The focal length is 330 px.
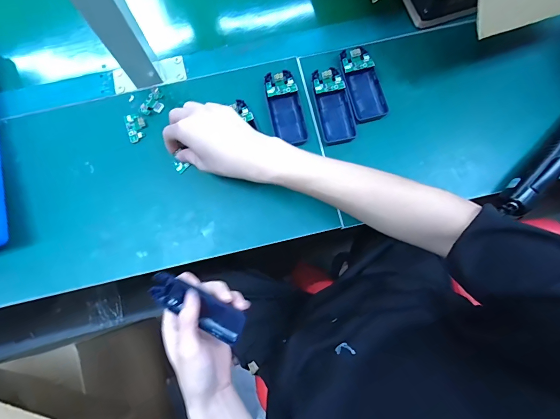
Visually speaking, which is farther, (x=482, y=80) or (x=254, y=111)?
(x=482, y=80)

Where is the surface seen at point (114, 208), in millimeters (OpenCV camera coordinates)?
(-221, -1, 443)

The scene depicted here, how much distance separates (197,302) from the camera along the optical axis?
1.106 feet

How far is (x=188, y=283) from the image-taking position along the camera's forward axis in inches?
13.35

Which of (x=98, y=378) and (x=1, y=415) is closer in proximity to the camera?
(x=1, y=415)

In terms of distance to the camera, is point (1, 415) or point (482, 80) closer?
point (1, 415)

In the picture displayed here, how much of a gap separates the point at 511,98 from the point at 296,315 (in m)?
0.476

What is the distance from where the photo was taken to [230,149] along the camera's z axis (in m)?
0.353

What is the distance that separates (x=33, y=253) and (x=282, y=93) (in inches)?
15.06

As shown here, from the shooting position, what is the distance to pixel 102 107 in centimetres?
46.3

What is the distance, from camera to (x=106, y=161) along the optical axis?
448mm

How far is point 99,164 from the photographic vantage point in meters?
0.447

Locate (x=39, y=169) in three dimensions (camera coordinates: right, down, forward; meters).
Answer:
(-0.320, -0.053, 0.443)

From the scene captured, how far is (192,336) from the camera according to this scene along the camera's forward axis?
0.327m

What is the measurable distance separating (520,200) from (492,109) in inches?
6.53

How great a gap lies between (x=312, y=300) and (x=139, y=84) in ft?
1.426

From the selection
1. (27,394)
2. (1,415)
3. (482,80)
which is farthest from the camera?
(27,394)

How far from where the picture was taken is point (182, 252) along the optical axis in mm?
425

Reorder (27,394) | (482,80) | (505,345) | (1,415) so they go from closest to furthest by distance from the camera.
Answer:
(505,345) < (1,415) < (482,80) < (27,394)

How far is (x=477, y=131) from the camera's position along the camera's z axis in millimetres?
486

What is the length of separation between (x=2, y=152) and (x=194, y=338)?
371 millimetres

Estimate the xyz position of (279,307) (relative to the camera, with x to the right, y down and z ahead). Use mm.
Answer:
(-1, 171, 579)

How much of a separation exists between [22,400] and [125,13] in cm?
75.5
